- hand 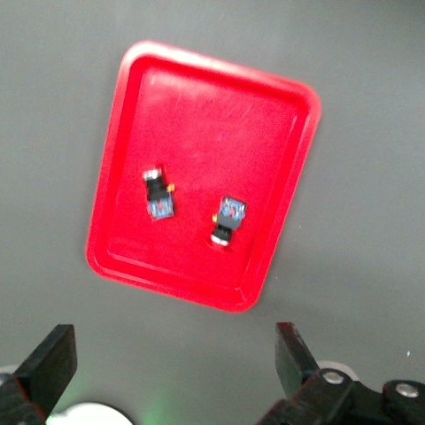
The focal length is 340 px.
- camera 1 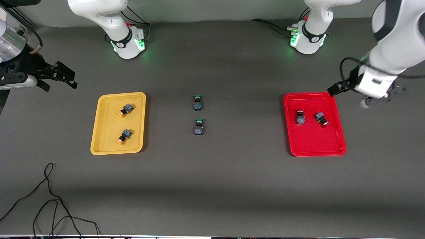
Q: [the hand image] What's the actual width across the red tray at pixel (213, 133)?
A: 0.263 m.
